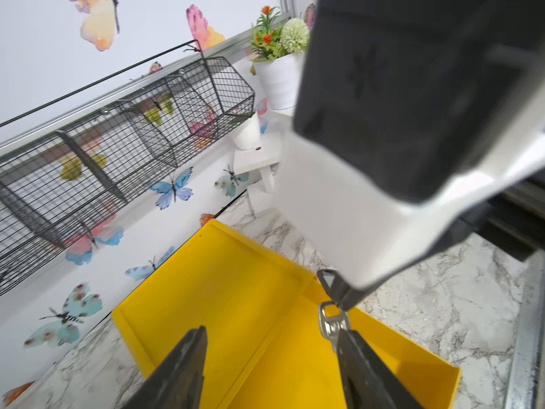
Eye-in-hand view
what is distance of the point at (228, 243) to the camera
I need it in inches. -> 13.0 inches
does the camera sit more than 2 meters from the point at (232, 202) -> no
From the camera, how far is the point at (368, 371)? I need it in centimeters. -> 6.7 centimeters
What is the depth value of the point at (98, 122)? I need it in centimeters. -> 46.0 centimeters
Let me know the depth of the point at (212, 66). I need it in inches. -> 22.2 inches
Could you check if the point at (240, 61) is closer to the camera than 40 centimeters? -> no
